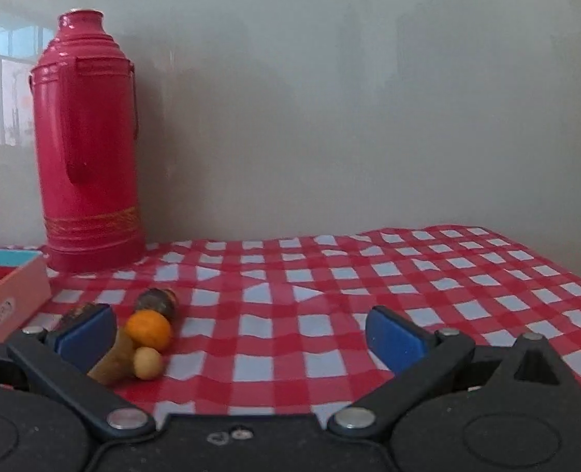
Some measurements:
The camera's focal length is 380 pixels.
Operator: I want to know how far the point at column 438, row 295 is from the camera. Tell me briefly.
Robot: The depth of the point at column 438, row 295 is 39.5 cm.
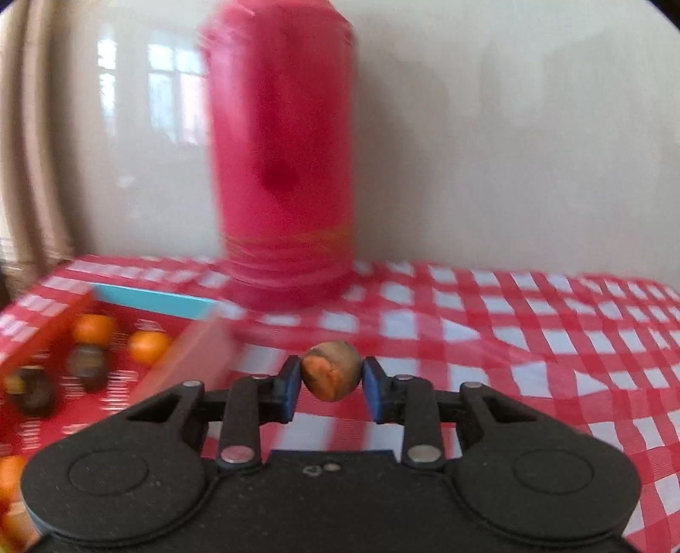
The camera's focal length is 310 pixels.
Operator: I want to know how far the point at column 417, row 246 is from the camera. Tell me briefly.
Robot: The depth of the point at column 417, row 246 is 40.6 cm.
